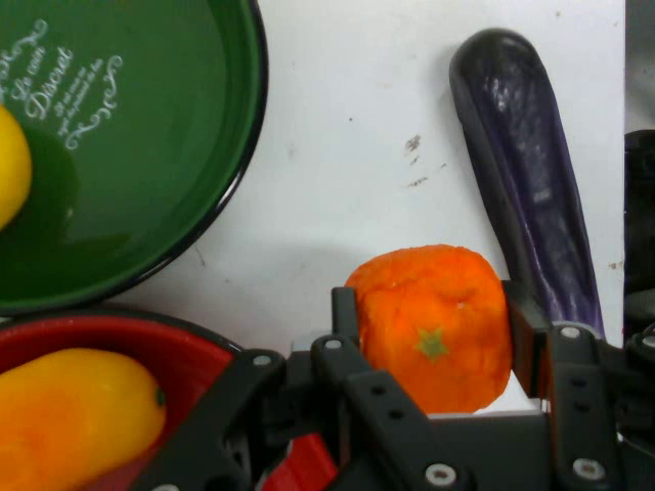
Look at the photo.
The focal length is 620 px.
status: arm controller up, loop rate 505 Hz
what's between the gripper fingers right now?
an orange round fruit
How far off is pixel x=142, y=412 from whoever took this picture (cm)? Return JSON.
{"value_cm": 25.8}
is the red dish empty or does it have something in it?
It has a yellow-orange fruit in it.
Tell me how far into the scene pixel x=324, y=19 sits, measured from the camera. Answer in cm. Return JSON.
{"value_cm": 32.0}
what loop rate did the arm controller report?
505 Hz
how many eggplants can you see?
There is one eggplant.
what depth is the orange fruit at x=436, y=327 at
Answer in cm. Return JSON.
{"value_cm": 17.5}
